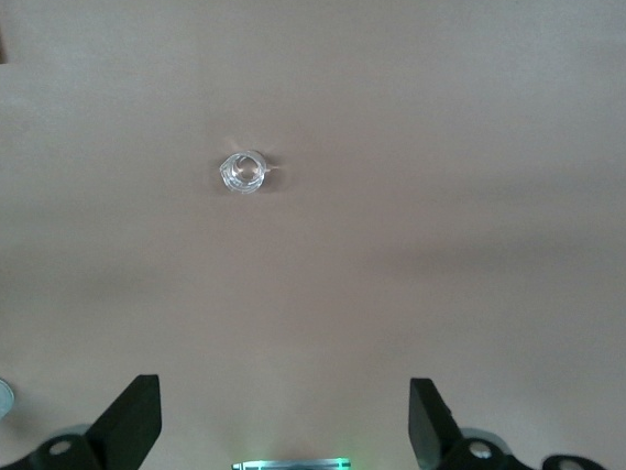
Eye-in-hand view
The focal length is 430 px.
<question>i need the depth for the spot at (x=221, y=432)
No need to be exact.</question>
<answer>0.69 meters.</answer>
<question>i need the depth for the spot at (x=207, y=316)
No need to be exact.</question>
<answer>0.63 meters.</answer>
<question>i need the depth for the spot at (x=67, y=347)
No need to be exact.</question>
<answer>0.64 meters.</answer>
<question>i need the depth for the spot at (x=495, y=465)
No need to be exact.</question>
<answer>0.10 meters.</answer>
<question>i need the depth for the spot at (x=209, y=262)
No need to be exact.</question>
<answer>0.60 meters.</answer>
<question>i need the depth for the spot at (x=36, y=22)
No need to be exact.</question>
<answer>0.50 meters.</answer>
